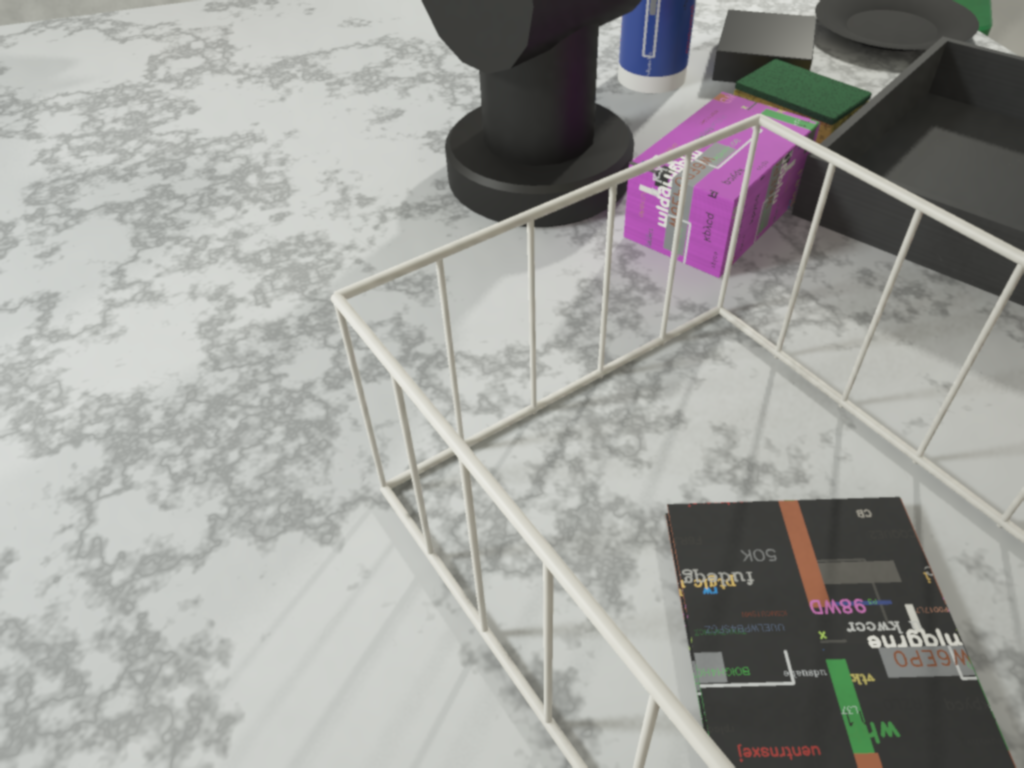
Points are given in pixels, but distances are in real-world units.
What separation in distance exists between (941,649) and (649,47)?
0.534 metres

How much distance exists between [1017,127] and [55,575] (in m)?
0.750

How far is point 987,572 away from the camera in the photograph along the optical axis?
14.83 inches

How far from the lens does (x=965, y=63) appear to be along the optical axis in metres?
0.659

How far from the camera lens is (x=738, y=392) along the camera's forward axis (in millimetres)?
461

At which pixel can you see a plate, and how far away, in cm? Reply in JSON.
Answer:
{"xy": [898, 22], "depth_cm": 79.0}

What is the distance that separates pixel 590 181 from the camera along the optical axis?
55.9 centimetres

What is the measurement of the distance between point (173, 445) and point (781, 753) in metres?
0.344

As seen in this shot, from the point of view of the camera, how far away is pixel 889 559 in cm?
37.3

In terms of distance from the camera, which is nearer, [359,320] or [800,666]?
[359,320]

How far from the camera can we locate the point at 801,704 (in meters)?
0.328

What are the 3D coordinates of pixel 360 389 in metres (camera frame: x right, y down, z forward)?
(-0.069, 0.002, 0.361)

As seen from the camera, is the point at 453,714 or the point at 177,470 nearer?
the point at 453,714

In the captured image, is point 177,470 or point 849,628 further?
point 177,470

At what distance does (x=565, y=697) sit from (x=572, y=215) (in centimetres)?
34.4

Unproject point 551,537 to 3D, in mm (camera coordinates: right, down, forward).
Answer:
(20, 77, 398)

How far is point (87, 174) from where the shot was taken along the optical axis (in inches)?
25.57

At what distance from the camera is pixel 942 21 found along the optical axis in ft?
2.558
